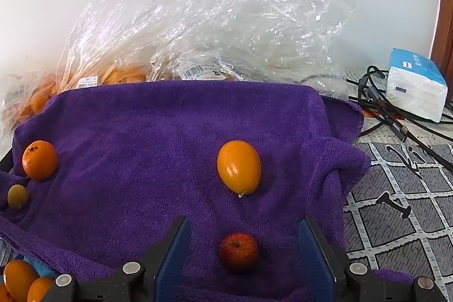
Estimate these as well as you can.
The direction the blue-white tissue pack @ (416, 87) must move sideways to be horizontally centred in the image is left.
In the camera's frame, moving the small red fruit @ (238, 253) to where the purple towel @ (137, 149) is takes 3.9 in to the left, 2.4 in up and 3.5 in forward.
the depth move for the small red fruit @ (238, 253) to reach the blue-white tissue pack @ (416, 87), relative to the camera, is farther
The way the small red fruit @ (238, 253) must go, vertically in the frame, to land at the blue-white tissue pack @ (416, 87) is up.
